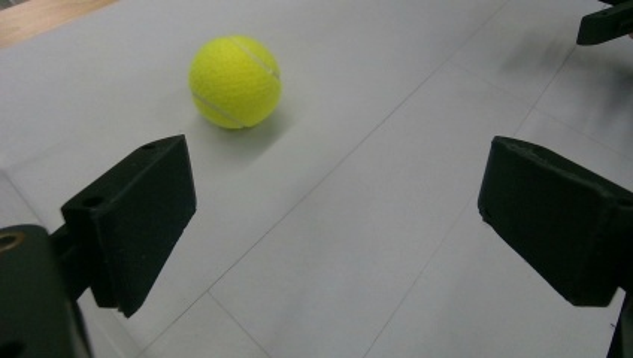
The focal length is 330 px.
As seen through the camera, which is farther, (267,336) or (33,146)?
(33,146)

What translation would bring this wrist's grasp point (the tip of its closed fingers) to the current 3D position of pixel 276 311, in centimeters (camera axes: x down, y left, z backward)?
(8.2, 2.8, -8.2)

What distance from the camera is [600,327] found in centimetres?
20.2

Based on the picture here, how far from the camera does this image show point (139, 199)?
0.231 feet

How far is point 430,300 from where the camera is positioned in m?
0.201

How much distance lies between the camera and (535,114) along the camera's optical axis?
0.301 m

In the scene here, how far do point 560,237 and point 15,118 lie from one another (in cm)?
34.3

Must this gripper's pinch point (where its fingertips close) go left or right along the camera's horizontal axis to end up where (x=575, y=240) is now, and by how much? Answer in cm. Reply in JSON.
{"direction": "right", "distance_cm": 4.9}

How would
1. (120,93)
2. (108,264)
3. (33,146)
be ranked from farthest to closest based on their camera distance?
1. (120,93)
2. (33,146)
3. (108,264)

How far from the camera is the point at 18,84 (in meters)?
0.269

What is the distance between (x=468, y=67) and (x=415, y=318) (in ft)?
0.842

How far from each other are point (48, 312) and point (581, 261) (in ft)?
0.308

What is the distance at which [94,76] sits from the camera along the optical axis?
279mm

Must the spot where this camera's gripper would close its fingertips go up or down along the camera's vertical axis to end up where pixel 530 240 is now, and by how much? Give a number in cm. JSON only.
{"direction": "down", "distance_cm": 2.0}

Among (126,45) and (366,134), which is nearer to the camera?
(366,134)

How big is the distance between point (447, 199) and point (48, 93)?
33.2 cm

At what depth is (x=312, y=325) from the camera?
187 mm

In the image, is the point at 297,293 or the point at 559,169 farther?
the point at 297,293

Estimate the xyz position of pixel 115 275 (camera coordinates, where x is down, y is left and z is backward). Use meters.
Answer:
(0.019, 0.040, -0.065)

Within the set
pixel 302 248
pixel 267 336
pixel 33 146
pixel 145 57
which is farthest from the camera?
pixel 145 57

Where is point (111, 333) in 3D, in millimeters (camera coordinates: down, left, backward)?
(84, 112, -175)

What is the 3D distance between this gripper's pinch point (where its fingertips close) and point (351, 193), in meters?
0.132

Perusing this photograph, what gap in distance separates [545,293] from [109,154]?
317 mm

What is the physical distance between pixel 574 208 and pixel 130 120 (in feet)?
0.921

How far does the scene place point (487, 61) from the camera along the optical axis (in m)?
0.337

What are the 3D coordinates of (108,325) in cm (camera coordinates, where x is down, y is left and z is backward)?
(8.1, 11.4, -17.6)

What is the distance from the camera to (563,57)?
0.350 meters
